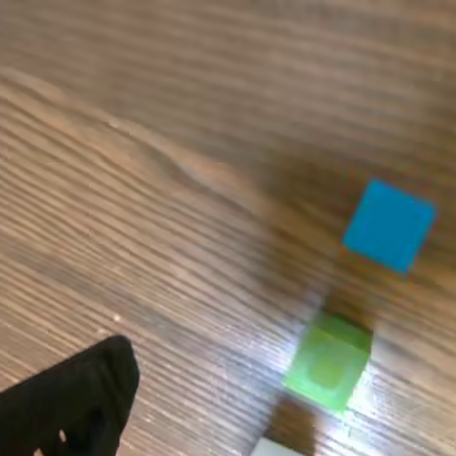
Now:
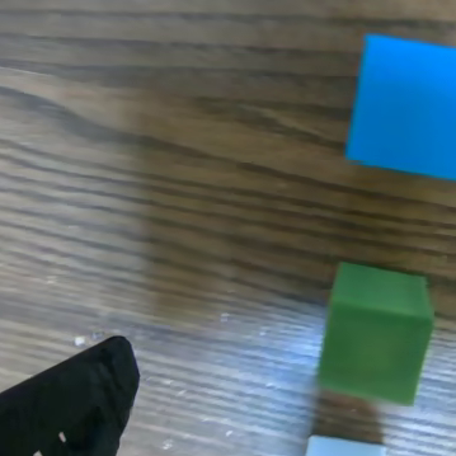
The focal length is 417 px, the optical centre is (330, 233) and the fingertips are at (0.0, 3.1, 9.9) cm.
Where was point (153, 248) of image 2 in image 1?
[196, 266]
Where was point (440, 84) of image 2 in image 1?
[404, 217]
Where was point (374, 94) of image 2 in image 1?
[367, 211]
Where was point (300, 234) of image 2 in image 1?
[300, 284]
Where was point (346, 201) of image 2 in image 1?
[335, 270]
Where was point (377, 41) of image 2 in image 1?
[376, 182]
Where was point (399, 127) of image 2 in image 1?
[376, 234]
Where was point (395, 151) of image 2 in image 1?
[371, 247]
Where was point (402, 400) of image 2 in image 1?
[336, 411]
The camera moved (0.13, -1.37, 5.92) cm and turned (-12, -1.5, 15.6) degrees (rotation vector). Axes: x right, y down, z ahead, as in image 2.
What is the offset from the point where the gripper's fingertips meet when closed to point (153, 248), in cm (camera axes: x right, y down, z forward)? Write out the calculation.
Same point in image 1: (196, 266)
Lens distortion: small
With the camera's turn undone = (196, 266) rotated by (12, 1.5, -15.6) degrees = (210, 213)
Disparity in x = 210 - 153 = 57 px
Pixels from centre = 210 - 330 = -120 px
Depth = (focal length * move right - pixels from centre * move ahead) / disparity = (417 * 0.13 - (-120) * 5.92) / 57 = (54.21 - (-710.4)) / 57 = 764.61 / 57 = 13.4 cm
Right of the camera = (x - centre x) * depth / focal length = (153 - 330) * 13.4 / 417 = -5.7 cm
Down from the camera = (y - centre y) * depth / focal length = (248 - 233) * 13.4 / 417 = 0.5 cm
From the fingertips = (right, down, depth) - fingertips = (-5.7, 0.5, 13.4) - (0.0, 3.1, 9.9) = (-5.7, -2.6, 3.5) cm
Is that point where the fingertips would close? no
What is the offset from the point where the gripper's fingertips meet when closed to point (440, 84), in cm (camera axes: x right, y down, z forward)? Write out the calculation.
Same point in image 1: (404, 217)
Lens distortion: small
With the camera's turn undone = (404, 217) rotated by (12, 1.5, -15.6) degrees = (399, 106)
Disparity in x = 399 - 440 = -41 px
Pixels from centre = 399 - 330 = 69 px
Depth = (focal length * move right - pixels from centre * move ahead) / disparity = (417 * 0.13 - 69 * 5.92) / (-41) = (54.21 - 408.48) / (-41) = -354.27 / (-41) = 8.6 cm
Right of the camera = (x - centre x) * depth / focal length = (440 - 330) * 8.6 / 417 = 2.3 cm
Down from the camera = (y - centre y) * depth / focal length = (84 - 233) * 8.6 / 417 = -3.1 cm
From the fingertips = (right, down, depth) - fingertips = (2.3, -3.1, 8.6) - (0.0, 3.1, 9.9) = (2.3, -6.2, -1.3) cm
Is that point where the fingertips would close? no
